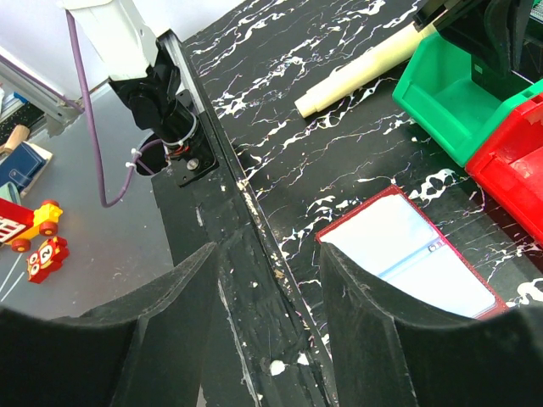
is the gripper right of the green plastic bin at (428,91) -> no
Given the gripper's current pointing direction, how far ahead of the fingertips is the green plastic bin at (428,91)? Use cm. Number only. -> 26.7
